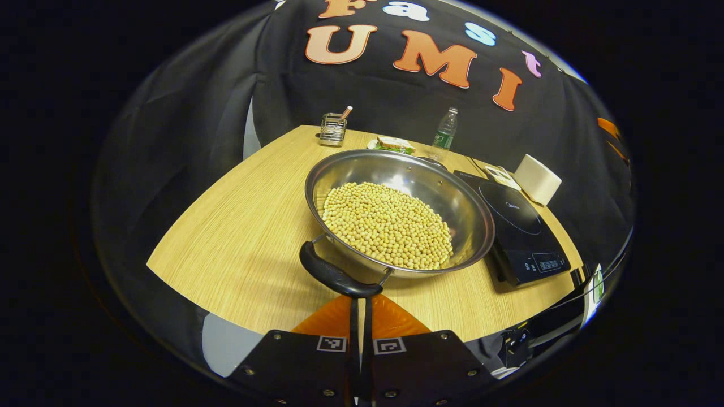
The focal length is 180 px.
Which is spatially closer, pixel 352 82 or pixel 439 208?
pixel 439 208

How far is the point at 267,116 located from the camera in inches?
26.42

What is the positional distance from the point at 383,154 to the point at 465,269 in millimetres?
263

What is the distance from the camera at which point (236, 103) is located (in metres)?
0.498

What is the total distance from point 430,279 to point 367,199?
165mm

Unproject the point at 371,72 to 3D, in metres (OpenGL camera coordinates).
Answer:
(0.039, 0.658, -0.573)

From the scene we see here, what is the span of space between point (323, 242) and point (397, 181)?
19.2 cm

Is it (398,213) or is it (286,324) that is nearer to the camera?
(286,324)

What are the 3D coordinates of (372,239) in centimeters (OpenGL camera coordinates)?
(1.2, -4.8, -22.7)

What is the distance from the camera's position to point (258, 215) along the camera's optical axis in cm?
23.7

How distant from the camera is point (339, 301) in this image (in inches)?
4.46

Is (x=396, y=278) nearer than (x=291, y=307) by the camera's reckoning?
No

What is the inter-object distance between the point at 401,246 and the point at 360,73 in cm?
80.2

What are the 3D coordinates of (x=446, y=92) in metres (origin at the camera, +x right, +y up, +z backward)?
(0.367, 0.567, -0.578)

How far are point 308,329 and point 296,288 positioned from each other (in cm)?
9.4

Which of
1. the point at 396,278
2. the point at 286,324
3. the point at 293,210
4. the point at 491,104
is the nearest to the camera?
the point at 286,324

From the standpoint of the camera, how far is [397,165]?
0.329 m

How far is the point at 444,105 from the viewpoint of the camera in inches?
24.84

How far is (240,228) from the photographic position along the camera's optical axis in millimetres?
208

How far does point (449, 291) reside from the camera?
186mm

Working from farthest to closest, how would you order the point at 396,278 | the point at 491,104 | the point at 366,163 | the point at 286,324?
the point at 491,104 → the point at 366,163 → the point at 396,278 → the point at 286,324

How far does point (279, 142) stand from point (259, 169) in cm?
20.1

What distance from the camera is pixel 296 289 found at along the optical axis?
162 millimetres
